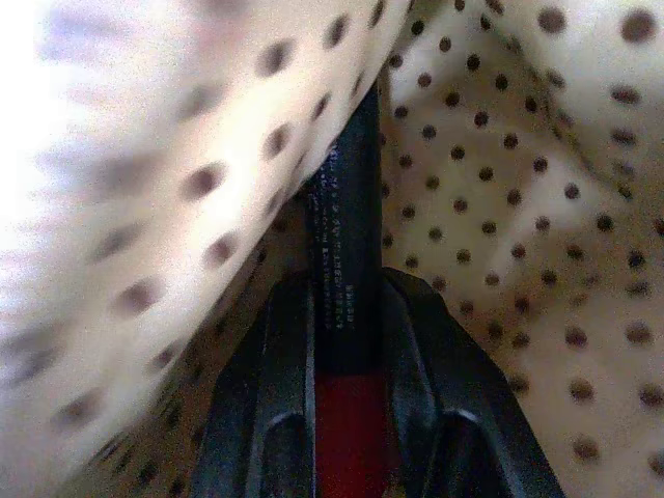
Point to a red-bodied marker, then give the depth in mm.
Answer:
(347, 405), 89 mm

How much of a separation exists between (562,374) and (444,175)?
55mm

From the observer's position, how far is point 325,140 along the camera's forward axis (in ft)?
0.25

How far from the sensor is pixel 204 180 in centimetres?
5.8

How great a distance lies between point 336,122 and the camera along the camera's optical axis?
78 mm

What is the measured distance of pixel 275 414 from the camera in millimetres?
59

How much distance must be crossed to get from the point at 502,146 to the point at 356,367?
6.7 cm

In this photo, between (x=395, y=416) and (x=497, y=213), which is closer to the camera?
(x=395, y=416)

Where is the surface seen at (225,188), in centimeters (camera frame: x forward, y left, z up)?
(6.0, 1.5, 0.9)

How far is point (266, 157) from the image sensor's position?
6.2 cm

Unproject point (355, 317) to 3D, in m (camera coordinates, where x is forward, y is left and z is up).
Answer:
(0.087, -0.006, -0.015)

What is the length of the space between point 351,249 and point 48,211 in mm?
52

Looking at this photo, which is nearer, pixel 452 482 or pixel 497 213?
pixel 452 482

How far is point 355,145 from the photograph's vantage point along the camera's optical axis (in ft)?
0.26

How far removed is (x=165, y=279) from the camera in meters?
0.06

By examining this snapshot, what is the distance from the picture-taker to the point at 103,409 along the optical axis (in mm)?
62

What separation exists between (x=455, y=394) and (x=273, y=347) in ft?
0.10
